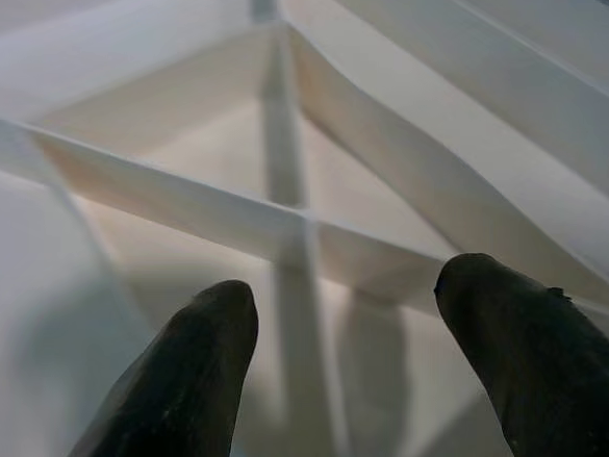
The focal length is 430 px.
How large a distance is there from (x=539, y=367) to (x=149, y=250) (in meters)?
0.116

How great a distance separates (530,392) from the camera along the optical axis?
6.4cm

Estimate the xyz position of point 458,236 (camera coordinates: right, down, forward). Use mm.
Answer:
(52, 3, 143)

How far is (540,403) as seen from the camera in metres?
0.062

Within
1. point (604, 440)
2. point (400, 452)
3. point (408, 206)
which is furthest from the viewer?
point (408, 206)

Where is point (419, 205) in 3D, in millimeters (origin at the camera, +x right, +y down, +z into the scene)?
(42, -8, 155)

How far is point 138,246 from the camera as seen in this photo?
0.139 metres

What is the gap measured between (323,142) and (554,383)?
12.5cm

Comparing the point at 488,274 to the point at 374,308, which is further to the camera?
the point at 374,308

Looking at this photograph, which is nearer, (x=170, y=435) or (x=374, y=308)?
(x=170, y=435)

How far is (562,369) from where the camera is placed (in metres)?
0.060

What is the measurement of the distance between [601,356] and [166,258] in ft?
0.387

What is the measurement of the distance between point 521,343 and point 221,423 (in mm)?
51

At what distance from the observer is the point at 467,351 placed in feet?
0.305

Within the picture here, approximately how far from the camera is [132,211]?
0.145 meters

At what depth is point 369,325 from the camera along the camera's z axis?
128 millimetres

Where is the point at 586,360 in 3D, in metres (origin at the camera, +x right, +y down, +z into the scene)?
(0.040, 0.019, 0.059)

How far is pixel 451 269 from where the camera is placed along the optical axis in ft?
0.327

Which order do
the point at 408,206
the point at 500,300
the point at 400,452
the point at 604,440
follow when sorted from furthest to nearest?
the point at 408,206 → the point at 400,452 → the point at 500,300 → the point at 604,440

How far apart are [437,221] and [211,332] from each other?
9.9 centimetres

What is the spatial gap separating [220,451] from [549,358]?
0.179 feet

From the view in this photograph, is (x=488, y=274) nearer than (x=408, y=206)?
Yes

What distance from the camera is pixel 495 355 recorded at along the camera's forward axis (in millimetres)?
77
